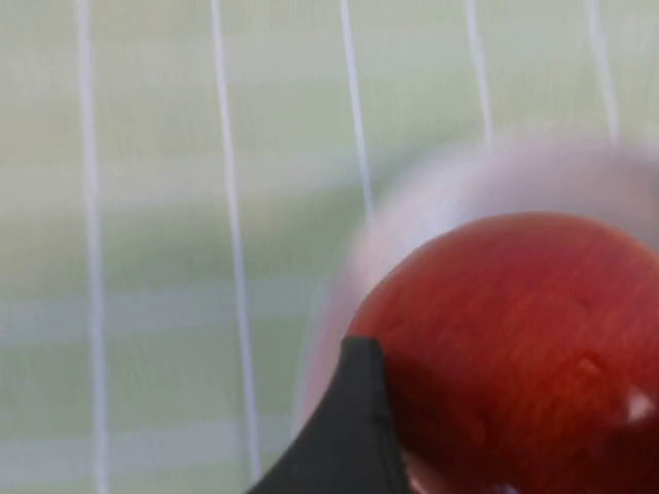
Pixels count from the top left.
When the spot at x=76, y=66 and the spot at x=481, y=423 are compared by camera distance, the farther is the spot at x=76, y=66.
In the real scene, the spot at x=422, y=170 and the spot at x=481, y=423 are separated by 15.8 cm, point to point.
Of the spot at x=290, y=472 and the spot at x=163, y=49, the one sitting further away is the spot at x=163, y=49.
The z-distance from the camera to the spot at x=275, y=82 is 24.8 cm.
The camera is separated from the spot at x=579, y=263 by 10.2 cm.
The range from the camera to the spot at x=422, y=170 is 23.9 cm.
